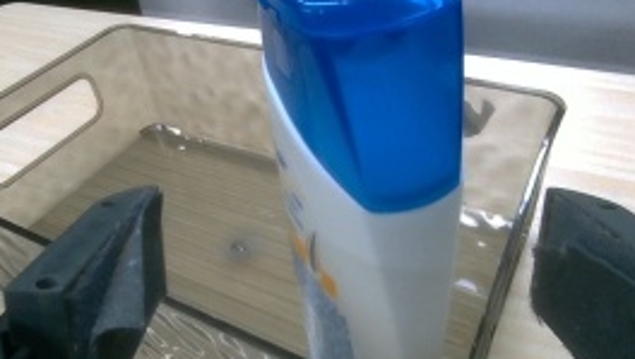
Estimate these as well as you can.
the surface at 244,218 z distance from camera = 11.5 inches.
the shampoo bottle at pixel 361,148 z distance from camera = 3.6 inches.
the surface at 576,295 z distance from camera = 3.5 inches.
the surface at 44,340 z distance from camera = 2.6 inches.
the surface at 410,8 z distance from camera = 3.2 inches.
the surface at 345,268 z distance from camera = 4.4 inches.
